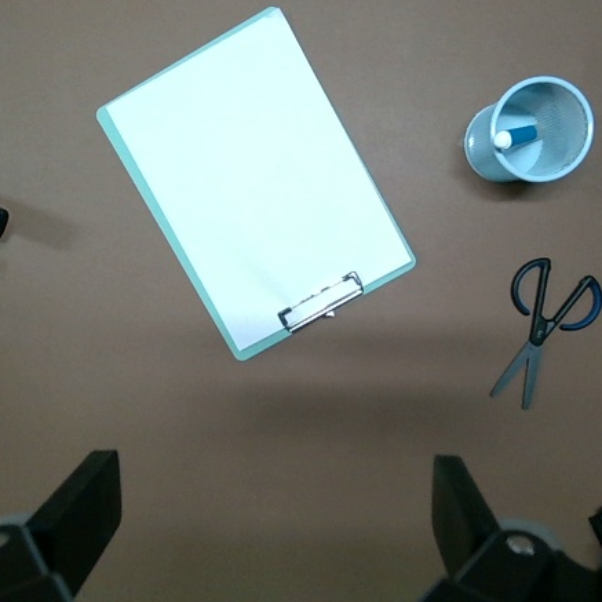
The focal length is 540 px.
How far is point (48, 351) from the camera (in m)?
0.588
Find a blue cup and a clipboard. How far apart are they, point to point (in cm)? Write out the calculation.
Blue cup: at (566, 152), depth ≈ 48.6 cm
Clipboard: at (254, 174), depth ≈ 56.4 cm
Gap in the image plane ≈ 29.5 cm
Depth gap = 56.4 - 48.6 = 7.8 cm
Total distance = √(gap in the image plane² + depth gap²) = √(29.5² + 7.8²) = 30.5 cm
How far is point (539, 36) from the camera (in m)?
0.545
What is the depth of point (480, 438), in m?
0.583
